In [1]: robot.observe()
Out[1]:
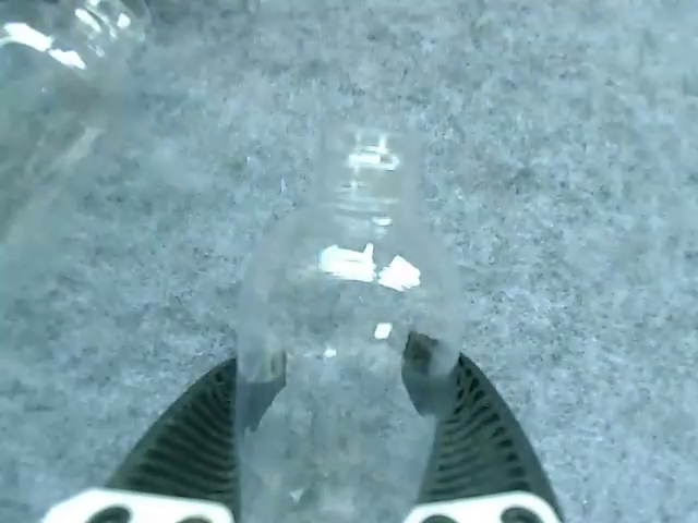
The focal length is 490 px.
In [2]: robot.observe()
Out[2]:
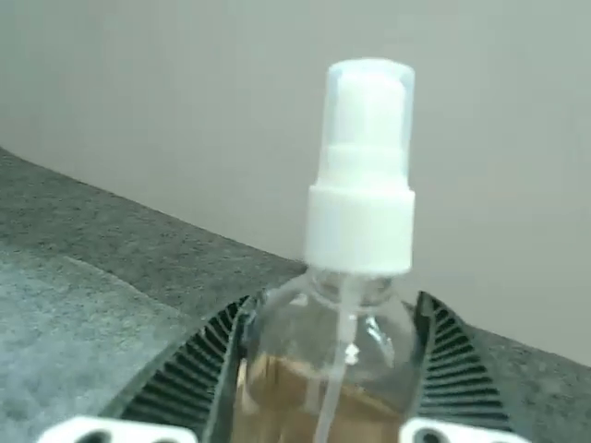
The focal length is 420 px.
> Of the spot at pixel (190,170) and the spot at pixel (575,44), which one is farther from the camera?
spot at pixel (190,170)
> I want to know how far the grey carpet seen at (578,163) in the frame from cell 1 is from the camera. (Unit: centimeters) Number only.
15.8
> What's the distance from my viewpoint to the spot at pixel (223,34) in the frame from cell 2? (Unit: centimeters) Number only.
28.1
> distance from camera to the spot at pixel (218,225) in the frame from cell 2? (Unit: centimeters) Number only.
33.5
